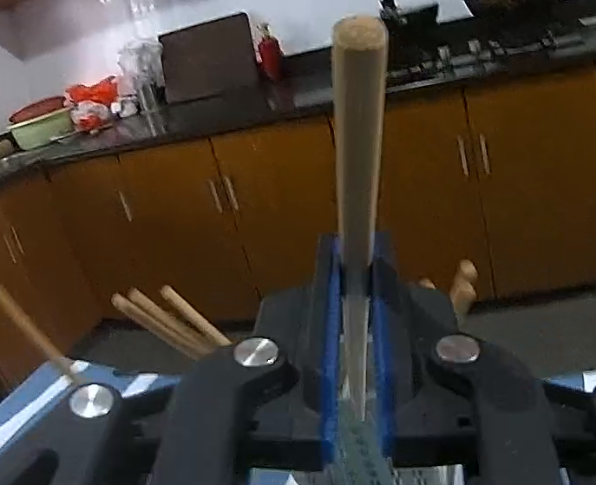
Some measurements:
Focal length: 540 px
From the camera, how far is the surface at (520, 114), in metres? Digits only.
1.298
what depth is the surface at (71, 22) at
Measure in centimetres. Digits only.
222.5
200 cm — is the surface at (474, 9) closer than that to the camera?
Yep.
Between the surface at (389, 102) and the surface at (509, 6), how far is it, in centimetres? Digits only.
47.3
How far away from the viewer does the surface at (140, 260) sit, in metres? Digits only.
1.908
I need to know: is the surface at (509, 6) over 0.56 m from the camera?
Yep.
